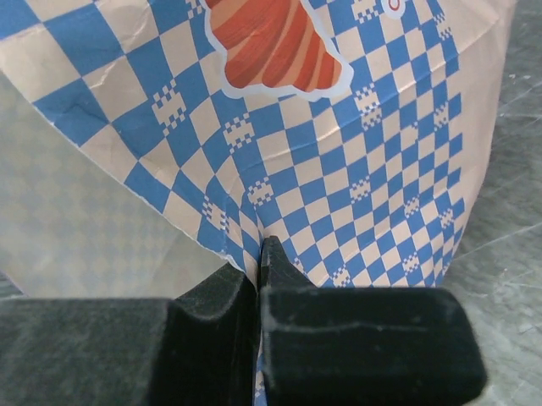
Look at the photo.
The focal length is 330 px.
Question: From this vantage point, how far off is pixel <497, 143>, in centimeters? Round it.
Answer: 30 cm.

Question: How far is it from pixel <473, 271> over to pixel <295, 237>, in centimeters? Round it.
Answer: 23 cm.

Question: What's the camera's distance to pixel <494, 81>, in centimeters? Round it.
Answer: 20 cm.

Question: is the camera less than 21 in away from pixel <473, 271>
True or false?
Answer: True.

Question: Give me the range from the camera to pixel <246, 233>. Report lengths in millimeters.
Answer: 125 mm.

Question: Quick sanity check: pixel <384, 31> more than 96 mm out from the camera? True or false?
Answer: True.

